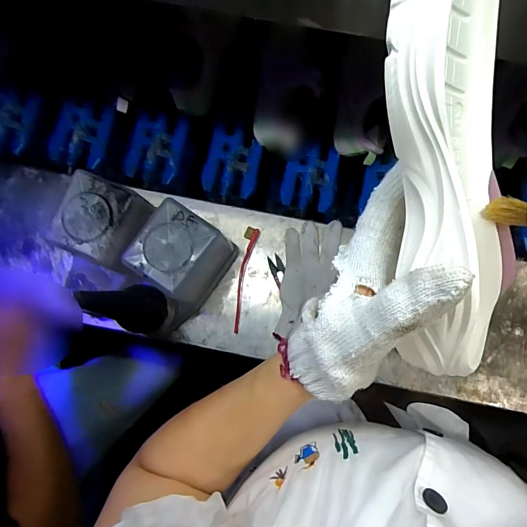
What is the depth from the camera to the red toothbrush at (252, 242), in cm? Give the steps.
Opposite edges: (256, 228), (233, 331)
True size across the line of sight ≈ 16.8 cm
Size in the image = sqrt((256 - 233)^2 + (331 - 228)^2) = 106 px
Focal length ≈ 350 px
Depth = focal length * true size / size in the image = 350 * 16.8 / 106 = 55.5 cm
